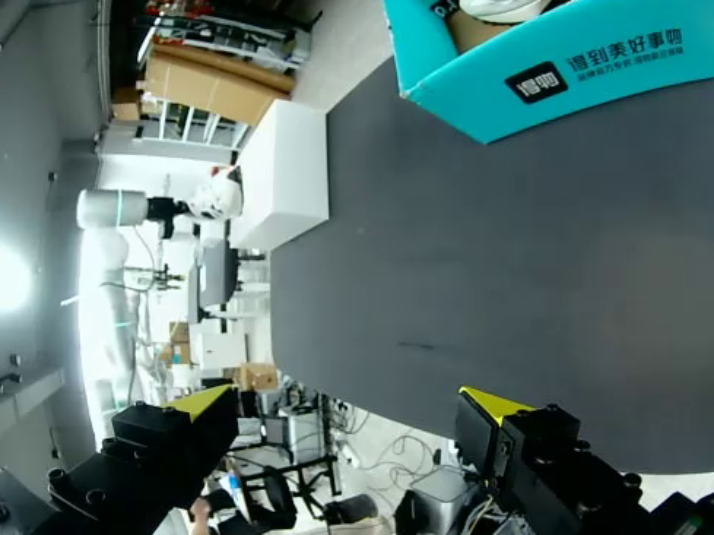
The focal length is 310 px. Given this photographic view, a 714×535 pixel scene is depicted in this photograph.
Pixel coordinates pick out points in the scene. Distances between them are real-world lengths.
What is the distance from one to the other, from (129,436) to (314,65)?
334.4 centimetres

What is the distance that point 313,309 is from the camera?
744 mm

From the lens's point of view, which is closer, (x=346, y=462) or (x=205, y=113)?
(x=346, y=462)

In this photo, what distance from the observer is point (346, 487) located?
6.128 ft

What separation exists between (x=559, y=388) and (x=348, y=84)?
7.955 ft

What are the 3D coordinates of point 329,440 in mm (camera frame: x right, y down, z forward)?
(-199, 1274, 2023)

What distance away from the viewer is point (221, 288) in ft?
5.82

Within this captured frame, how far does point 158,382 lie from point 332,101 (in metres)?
2.42

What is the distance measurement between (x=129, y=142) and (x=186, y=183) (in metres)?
1.33

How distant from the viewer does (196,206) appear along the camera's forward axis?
70.4 centimetres

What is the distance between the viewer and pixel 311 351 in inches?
29.40

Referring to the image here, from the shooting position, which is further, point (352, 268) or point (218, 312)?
point (218, 312)

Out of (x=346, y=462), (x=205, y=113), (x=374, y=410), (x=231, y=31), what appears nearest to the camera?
(x=374, y=410)

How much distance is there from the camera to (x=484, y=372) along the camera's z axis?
0.36 meters

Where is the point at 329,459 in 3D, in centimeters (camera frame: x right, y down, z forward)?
(-19.6, 140.1, 194.4)

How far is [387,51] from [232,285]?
1836 millimetres

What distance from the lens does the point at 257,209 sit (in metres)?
0.69

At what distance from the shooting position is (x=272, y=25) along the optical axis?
2.63m

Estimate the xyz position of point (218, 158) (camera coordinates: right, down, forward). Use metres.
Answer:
(-2.347, -1.887, 4.686)

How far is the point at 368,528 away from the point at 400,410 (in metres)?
1.26

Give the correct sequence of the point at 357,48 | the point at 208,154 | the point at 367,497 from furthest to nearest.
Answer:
the point at 208,154 → the point at 357,48 → the point at 367,497

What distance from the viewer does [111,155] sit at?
140.51 inches

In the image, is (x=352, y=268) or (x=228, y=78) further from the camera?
(x=228, y=78)
